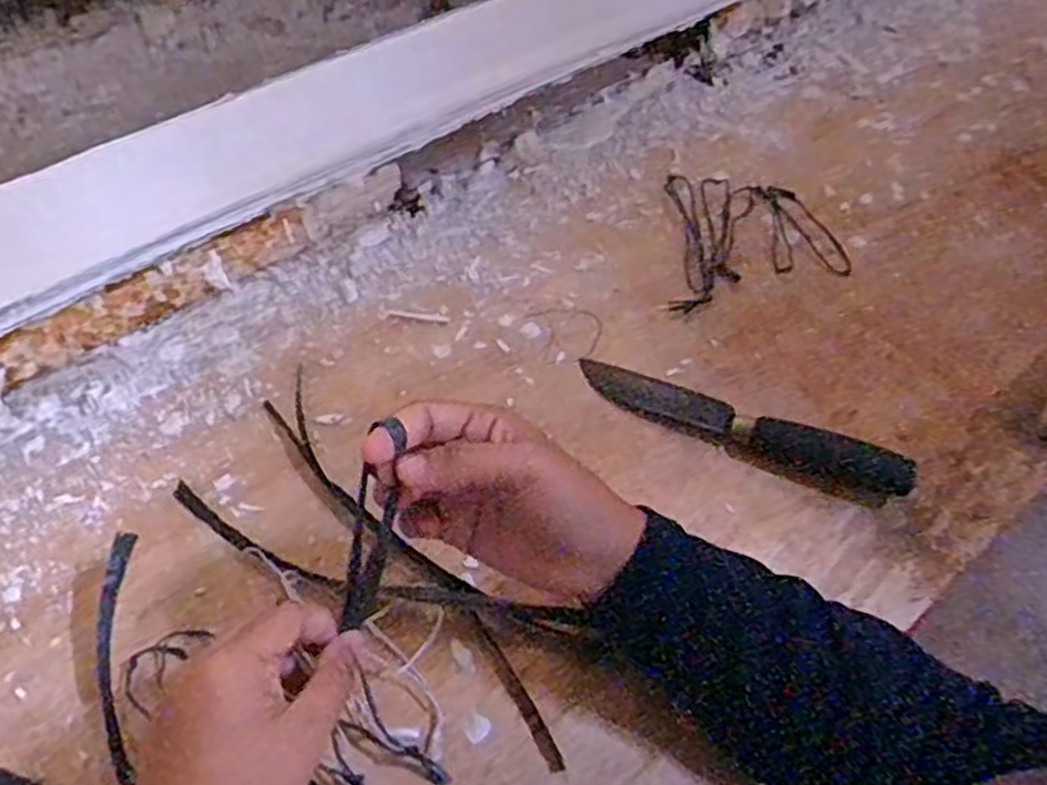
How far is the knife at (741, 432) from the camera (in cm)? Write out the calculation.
Edge pixels: (589, 386), (915, 487)
Physical size across the line of sight ≈ 22.0 cm
Apparent size = sqrt((915 - 589)^2 + (487 - 386)^2) = 341 px
Focal length ≈ 820 px
Depth = focal length * physical size / apparent size = 820 * 22.0 / 341 = 52.9 cm
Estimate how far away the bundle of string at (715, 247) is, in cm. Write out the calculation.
Edge pixels: (682, 262), (852, 263)
Physical size across the line of sight ≈ 13.4 cm
Apparent size = sqrt((852 - 682)^2 + (263 - 262)^2) = 170 px
Depth = focal length * physical size / apparent size = 820 * 13.4 / 170 = 64.6 cm
